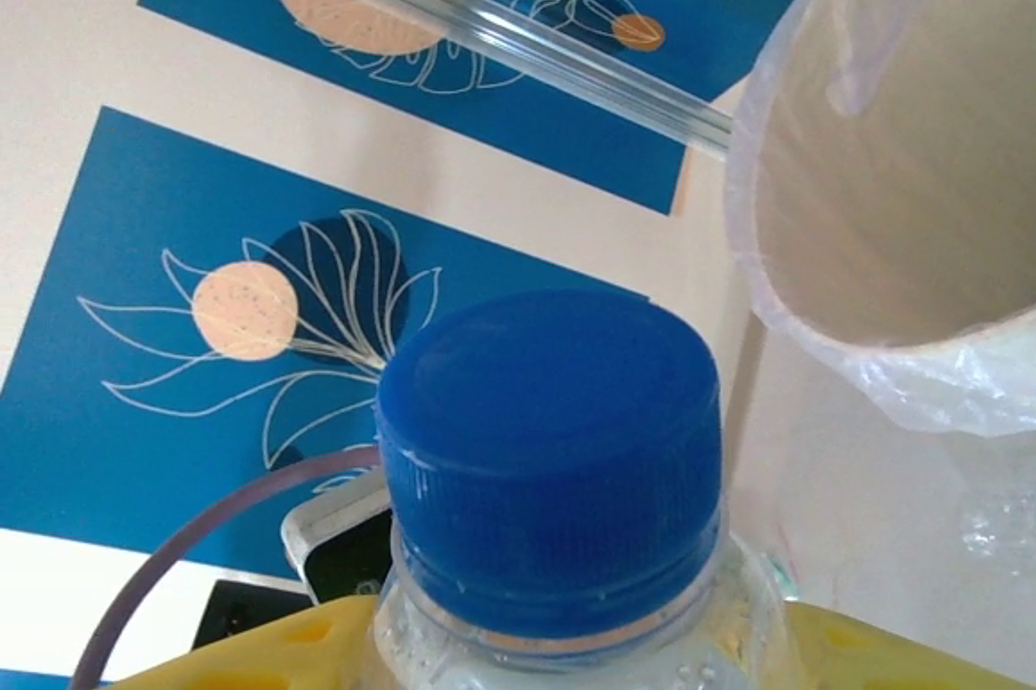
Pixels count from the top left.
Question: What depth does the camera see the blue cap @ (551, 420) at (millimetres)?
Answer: 67 millimetres

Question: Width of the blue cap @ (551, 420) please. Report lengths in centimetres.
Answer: 3.3 centimetres

